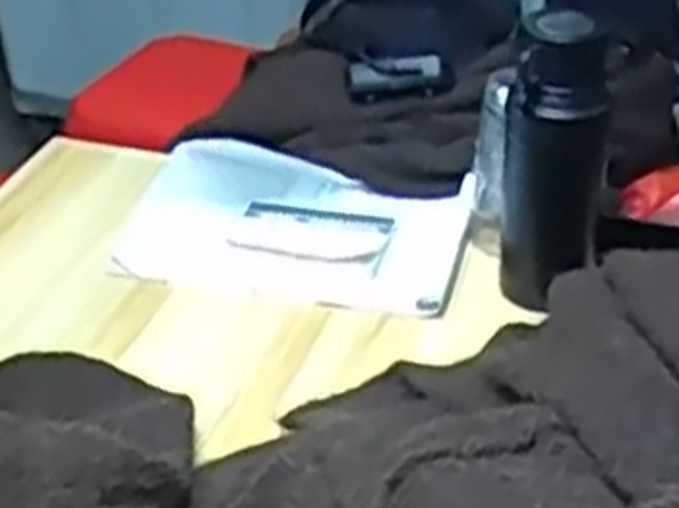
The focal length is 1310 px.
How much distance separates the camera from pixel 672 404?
76.5cm

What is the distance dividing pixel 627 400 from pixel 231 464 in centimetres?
29.5

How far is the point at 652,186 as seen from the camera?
126.3 cm

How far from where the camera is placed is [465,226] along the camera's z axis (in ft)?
3.828

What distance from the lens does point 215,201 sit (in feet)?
3.912

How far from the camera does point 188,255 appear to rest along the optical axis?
113.1 cm

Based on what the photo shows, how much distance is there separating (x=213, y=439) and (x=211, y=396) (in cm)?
3.2

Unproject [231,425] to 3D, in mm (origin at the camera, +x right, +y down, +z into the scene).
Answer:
(-77, 124, 955)

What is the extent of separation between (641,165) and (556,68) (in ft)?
1.190

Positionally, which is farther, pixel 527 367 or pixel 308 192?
pixel 308 192

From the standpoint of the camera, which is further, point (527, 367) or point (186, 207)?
point (186, 207)

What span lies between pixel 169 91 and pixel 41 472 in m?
1.187

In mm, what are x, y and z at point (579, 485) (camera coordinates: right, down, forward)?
(136, 132, 730)

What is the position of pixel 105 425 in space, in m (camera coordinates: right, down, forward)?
(-0.150, 0.112, 0.868)

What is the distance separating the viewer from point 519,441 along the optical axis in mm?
757

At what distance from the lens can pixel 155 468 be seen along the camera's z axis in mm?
859

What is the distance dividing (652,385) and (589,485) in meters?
0.096

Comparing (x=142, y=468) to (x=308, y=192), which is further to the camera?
(x=308, y=192)

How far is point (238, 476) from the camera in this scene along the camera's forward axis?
914mm

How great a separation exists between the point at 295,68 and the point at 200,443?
0.449 meters

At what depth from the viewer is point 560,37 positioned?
0.990m
